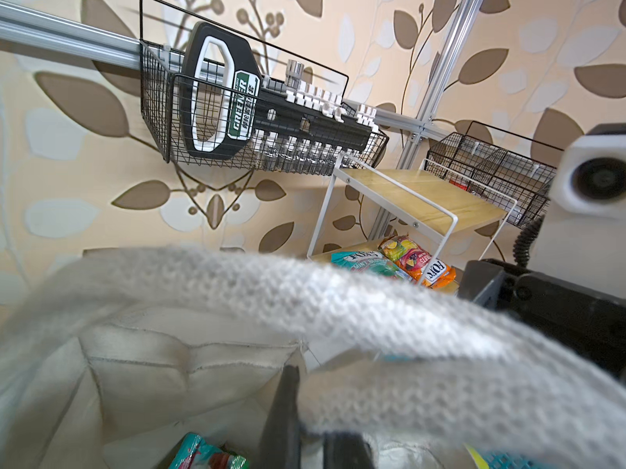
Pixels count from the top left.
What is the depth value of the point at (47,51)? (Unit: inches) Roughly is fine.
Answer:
The depth is 12in.
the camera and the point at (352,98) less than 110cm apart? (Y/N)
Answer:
Y
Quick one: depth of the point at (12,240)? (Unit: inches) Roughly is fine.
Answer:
Estimated at 15in.
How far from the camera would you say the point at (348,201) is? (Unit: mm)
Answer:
The point at (348,201) sits about 803mm away.
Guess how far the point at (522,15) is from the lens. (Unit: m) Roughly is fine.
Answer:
Around 0.59m.
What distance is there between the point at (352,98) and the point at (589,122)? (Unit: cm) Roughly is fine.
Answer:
My estimate is 49cm.
